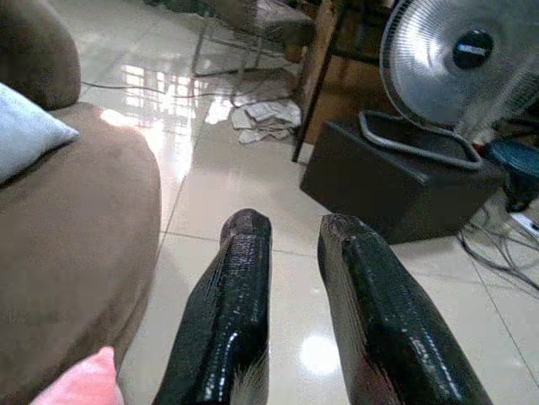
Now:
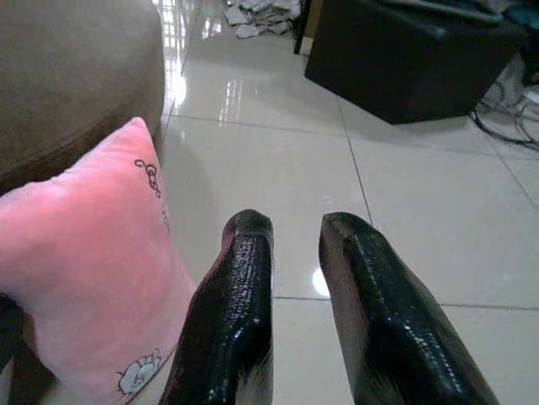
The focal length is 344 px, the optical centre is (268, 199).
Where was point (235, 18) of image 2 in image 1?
[240, 123]
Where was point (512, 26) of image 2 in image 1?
[491, 170]
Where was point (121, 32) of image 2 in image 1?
[120, 218]
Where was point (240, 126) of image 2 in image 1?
hidden
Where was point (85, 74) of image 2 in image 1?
[80, 278]
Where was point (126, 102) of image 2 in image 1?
[116, 290]
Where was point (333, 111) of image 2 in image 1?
hidden
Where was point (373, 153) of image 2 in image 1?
hidden
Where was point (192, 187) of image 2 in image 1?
[179, 317]
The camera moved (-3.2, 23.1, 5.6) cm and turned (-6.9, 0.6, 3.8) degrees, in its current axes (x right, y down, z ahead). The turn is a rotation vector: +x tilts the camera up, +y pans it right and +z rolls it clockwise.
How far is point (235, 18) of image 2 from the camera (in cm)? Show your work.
Same point in image 1: (240, 123)
Lens distortion: small
With the camera's turn undone = (240, 123) rotated by (6.9, -0.6, -3.8) degrees = (229, 80)
Disparity in y = 80 - 18 = 62 px
Pixels from centre = 80 - 199 = -119 px
Depth = (focal length * move down - pixels from centre * move ahead) / disparity = (344 * 23.1 - (-119) * 5.6) / 62 = (7946.4 - (-666.4)) / 62 = 8612.8 / 62 = 138.9 cm
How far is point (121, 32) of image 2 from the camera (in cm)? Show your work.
Same point in image 1: (120, 218)
Lens distortion: small
With the camera's turn undone = (120, 218) rotated by (6.9, -0.6, -3.8) degrees = (116, 186)
Disparity in y = 186 - 32 = 154 px
Pixels from centre = 186 - 199 = -13 px
Depth = (focal length * move down - pixels from centre * move ahead) / disparity = (344 * 23.1 - (-13) * 5.6) / 154 = (7946.4 - (-72.8)) / 154 = 8019.2 / 154 = 52.1 cm
